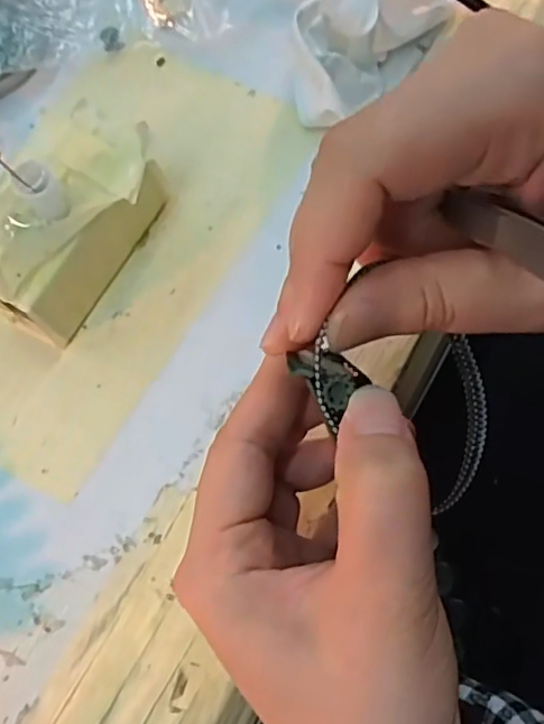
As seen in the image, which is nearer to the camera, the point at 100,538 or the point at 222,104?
the point at 100,538

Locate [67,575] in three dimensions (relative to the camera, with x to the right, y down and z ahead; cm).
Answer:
(-7.5, 8.2, 23.7)

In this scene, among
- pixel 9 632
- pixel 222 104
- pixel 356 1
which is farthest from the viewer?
pixel 222 104

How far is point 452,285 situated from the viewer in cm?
15.5

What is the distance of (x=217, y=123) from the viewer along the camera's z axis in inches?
11.98

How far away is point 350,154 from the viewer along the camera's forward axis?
139 mm

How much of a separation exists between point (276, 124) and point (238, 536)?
0.654 ft

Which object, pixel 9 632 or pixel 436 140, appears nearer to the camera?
pixel 436 140

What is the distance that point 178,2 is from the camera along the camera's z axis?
1.059 ft

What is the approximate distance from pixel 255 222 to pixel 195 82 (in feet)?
0.247

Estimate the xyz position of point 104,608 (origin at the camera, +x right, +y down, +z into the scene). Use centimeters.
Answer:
(-6.0, 9.2, 23.0)

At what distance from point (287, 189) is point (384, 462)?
0.177 meters

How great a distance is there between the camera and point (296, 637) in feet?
0.485

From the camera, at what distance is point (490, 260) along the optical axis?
15.6 centimetres

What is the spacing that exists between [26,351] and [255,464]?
0.135 m

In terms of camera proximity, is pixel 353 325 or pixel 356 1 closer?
pixel 353 325

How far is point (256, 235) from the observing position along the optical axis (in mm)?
280

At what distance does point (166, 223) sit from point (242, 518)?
6.19 inches

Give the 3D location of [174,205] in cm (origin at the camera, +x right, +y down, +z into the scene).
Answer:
(-3.9, -6.1, 28.9)

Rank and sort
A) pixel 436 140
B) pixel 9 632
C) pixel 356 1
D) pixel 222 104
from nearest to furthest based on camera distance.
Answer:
pixel 436 140 → pixel 9 632 → pixel 356 1 → pixel 222 104

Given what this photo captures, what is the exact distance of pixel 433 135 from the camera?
13.6 centimetres

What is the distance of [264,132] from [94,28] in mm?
87

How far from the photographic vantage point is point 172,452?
250 mm
